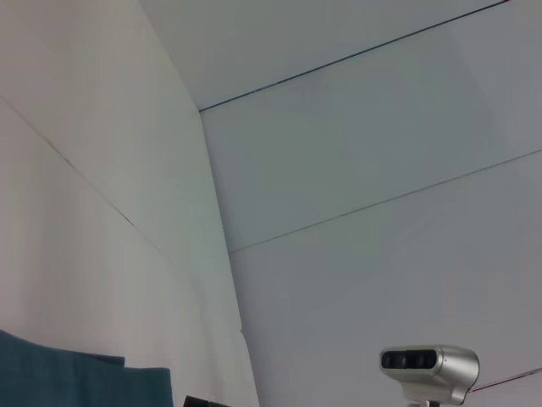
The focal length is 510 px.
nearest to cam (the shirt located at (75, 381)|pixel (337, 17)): the shirt located at (75, 381)
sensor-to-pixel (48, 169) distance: 44.0 centimetres
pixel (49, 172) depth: 43.9 centimetres
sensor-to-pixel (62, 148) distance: 47.7 centimetres
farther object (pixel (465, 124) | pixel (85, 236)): pixel (465, 124)
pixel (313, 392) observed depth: 90.8 centimetres
